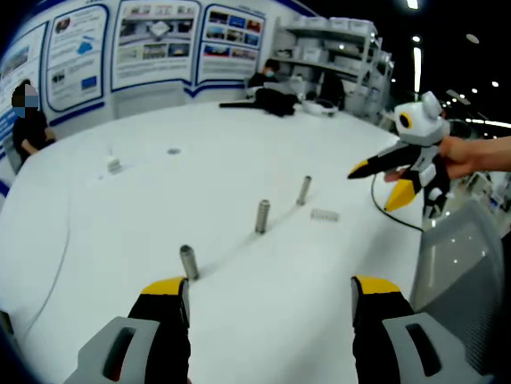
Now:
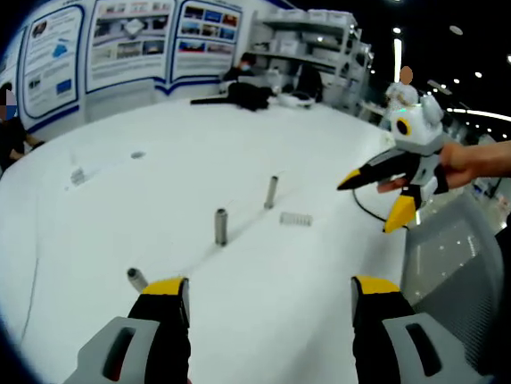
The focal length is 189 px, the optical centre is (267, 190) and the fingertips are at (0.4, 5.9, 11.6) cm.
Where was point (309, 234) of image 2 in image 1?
[335, 230]
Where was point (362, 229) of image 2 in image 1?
[383, 228]
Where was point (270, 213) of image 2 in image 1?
[302, 209]
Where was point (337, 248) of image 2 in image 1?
[361, 243]
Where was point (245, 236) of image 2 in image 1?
[280, 228]
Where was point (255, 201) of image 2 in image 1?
[288, 198]
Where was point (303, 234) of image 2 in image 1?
[330, 230]
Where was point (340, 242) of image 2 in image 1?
[363, 238]
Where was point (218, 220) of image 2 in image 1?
[260, 209]
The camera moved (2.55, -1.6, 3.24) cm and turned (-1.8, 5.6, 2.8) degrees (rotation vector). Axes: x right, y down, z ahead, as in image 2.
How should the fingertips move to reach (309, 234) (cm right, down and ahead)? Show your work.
In image 1: (335, 230)
Lens distortion: small
Without the rotation = (335, 230) rotated by (1.8, -5.6, -2.8) degrees = (316, 220)
Shift in y = 220 - 234 = -14 px
Pixels from centre = 220 - 190 = 30 px
Depth = (focal length × move down - pixels from centre × move ahead) / shift = (189 × (-1.6) - 30 × 3.24) / (-14) = (-302.4 - 97.2) / (-14) = -399.6 / (-14) = 28.5 cm
Right of the camera ≈ 6.5 cm
Down from the camera ≈ 6.8 cm
Offset = (right, down, depth) - fingertips = (6.5, 6.8, 28.5) - (0.4, 5.9, 11.6) = (6.1, 0.9, 16.9) cm
If I closed now, would that point be between the fingertips? no
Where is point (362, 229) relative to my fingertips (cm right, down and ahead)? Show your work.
In image 1: (383, 228)
Lens distortion: too large to triangulate
Estimated depth ≈ 31.2 cm
Right of the camera ≈ 17.5 cm
Down from the camera ≈ 7.0 cm
Offset = (right, down, depth) - fingertips = (17.5, 7.0, 31.2) - (0.4, 5.9, 11.6) = (17.1, 1.1, 19.6) cm
If I closed now, would that point be between the fingertips? no
